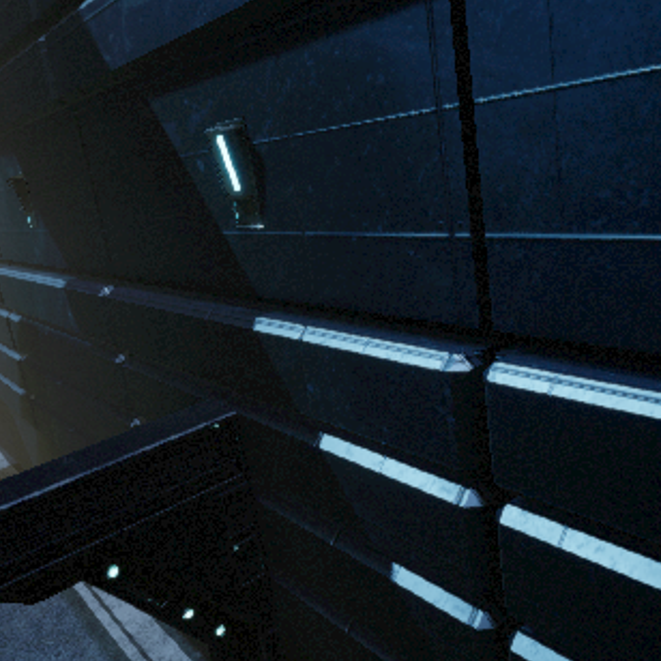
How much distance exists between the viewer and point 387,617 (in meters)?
5.68

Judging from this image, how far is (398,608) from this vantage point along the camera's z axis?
217 inches

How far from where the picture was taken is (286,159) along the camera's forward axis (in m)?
5.33

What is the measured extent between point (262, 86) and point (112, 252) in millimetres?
4167

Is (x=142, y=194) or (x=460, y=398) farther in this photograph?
(x=142, y=194)

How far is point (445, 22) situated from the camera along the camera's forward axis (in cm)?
389

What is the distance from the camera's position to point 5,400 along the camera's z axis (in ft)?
53.6

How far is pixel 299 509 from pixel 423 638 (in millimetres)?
1668

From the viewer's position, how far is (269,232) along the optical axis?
19.0 feet

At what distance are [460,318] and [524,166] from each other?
1058 millimetres

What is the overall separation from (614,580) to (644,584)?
0.55 feet

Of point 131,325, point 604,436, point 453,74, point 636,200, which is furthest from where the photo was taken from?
point 131,325

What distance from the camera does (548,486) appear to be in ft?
13.1

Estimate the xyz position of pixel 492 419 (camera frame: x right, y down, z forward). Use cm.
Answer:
(94, 53, 418)

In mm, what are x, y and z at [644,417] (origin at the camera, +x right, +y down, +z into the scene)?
(1485, 414, 3429)

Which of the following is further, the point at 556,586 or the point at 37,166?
the point at 37,166

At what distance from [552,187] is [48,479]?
457cm

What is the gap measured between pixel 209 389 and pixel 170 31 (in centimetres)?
353

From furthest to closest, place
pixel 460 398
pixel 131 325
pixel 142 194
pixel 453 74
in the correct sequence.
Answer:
pixel 131 325 → pixel 142 194 → pixel 460 398 → pixel 453 74

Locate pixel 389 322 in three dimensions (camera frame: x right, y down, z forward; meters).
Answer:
(0.43, -0.06, 5.28)

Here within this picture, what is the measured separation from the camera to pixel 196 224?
22.1ft

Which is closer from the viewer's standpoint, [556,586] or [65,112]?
[556,586]

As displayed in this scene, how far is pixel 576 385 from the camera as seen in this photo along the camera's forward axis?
3735mm
